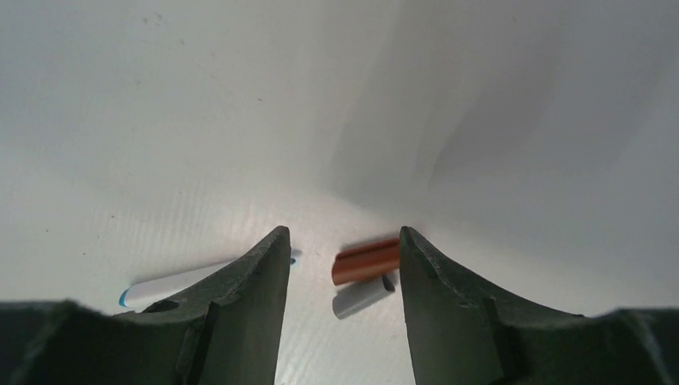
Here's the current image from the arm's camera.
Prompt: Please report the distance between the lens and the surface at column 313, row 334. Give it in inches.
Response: 7.8 in, roughly.

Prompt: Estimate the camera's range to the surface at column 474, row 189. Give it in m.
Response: It's about 0.159 m away.

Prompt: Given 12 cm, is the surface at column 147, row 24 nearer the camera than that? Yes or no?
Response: no

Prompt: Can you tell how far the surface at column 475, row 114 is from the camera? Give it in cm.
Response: Close to 15.2 cm.

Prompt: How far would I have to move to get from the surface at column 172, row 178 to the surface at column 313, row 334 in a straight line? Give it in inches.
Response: They're about 4.4 in apart.

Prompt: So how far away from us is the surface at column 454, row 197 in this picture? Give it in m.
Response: The surface at column 454, row 197 sits about 0.162 m away.

